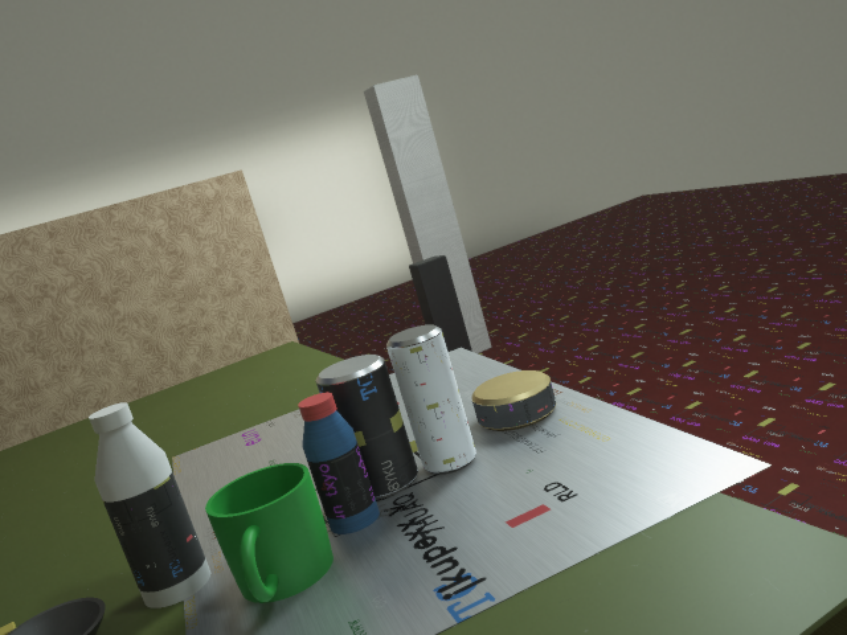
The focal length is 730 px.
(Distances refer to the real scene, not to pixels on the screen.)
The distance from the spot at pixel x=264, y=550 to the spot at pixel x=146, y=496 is 11.1 cm.
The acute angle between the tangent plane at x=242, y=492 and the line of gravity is 1 degree.
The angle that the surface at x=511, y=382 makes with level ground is 0 degrees.
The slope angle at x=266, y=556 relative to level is 88 degrees.
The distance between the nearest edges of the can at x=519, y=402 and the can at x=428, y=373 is 3.9 cm.
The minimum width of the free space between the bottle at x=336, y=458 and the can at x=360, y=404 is 0.7 cm.
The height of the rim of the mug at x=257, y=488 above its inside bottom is 7.0 cm.
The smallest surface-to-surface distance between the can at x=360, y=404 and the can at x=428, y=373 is 0.6 cm.
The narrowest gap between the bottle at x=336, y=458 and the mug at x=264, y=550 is 1.5 cm.
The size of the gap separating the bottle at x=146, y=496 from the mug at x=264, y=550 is 3.5 cm.
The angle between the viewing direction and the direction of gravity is 78 degrees.
